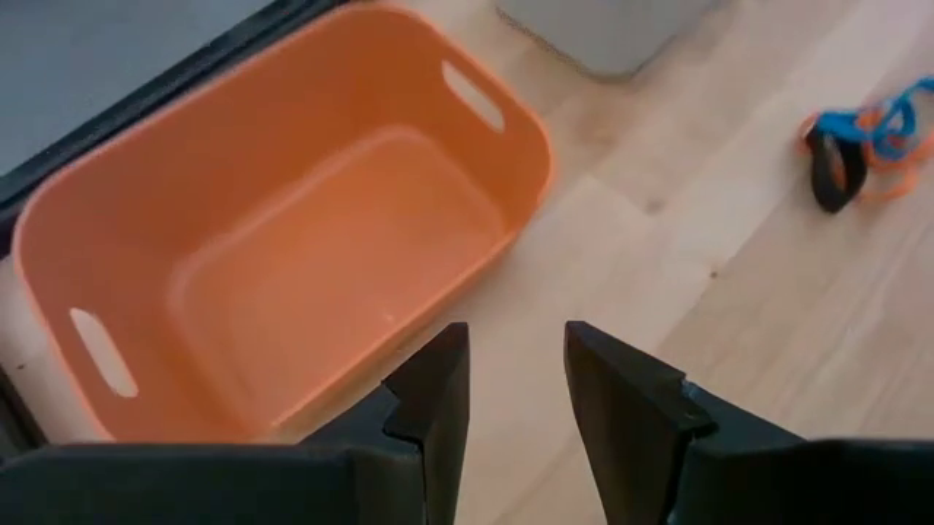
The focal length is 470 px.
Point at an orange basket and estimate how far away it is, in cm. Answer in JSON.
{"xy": [248, 242], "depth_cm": 27.0}
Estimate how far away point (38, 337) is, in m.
0.25
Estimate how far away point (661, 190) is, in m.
0.28
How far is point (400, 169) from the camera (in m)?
0.29
